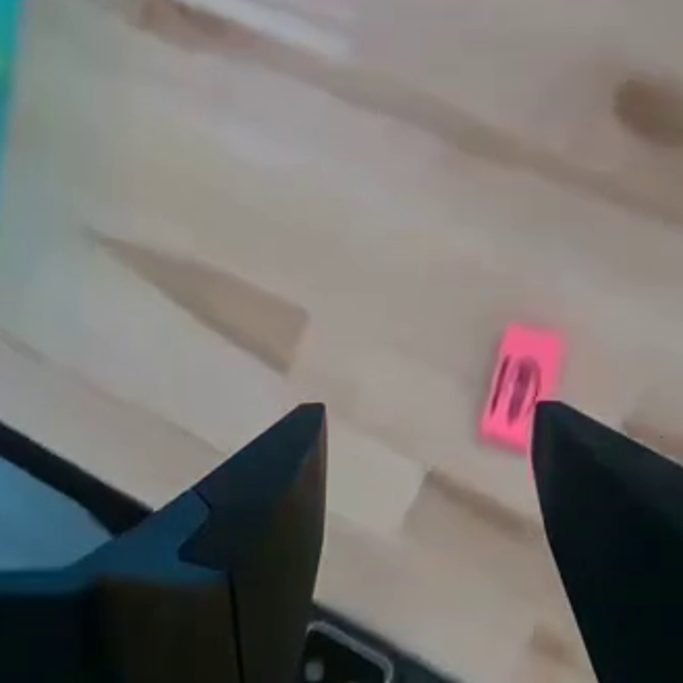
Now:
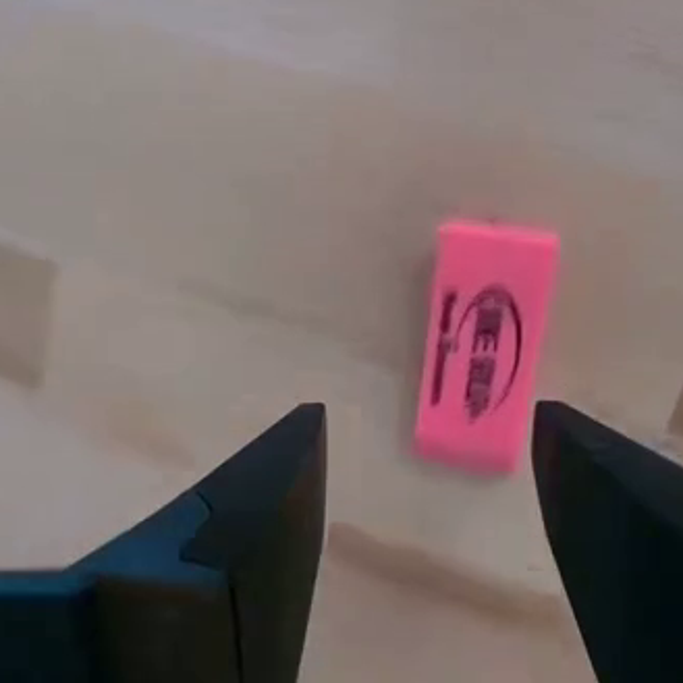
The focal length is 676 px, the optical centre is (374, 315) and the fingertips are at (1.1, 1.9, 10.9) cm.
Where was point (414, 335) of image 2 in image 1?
[486, 376]
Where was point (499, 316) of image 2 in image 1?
[529, 371]
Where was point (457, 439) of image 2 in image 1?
[503, 433]
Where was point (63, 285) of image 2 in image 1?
[311, 324]
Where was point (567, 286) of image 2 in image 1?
[565, 362]
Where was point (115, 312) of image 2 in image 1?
[335, 342]
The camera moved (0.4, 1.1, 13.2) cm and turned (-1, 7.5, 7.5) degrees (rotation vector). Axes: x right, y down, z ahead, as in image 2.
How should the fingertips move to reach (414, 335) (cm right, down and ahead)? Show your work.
In image 1: (486, 376)
Lens distortion: small, but the parallax is too slight for a reliable depth
Estimated depth ≈ 13.2 cm
Right of the camera = (x − centre x) × depth ÷ focal length = (414 − 374) × 13.2 ÷ 676 = 0.8 cm
Down from the camera = (y − centre y) × depth ÷ focal length = (335 − 315) × 13.2 ÷ 676 = 0.4 cm
From the fingertips = (right, down, depth) − fingertips = (0.8, 0.4, 13.2) − (1.1, 1.9, 10.9) = (-0.3, -1.5, 2.3) cm
Between the fingers? no
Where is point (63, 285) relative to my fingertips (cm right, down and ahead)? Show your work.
In image 1: (311, 324)
Lens distortion: small
Corrected for the turn = (311, 324) rotated by (1, -7.5, -7.5) degrees = (221, 326)
Disparity in x = 221 − 63 = 158 px
Pixels from centre = 221 − 374 = -153 px
Depth = (focal length × move right − pixels from centre × move ahead) ÷ disparity = (676 × 0.4 − (-153) × 13.2) ÷ 158 = (270.4 − (-2019.6)) ÷ 158 = 2290 ÷ 158 = 14.5 cm
Right of the camera = (x − centre x) × depth ÷ focal length = (63 − 374) × 14.5 ÷ 676 = -6.7 cm
Down from the camera = (y − centre y) × depth ÷ focal length = (285 − 315) × 14.5 ÷ 676 = -0.6 cm
From the fingertips = (right, down, depth) − fingertips = (-6.7, -0.6, 14.5) − (1.1, 1.9, 10.9) = (-7.8, -2.5, 3.6) cm
Between the fingers? no
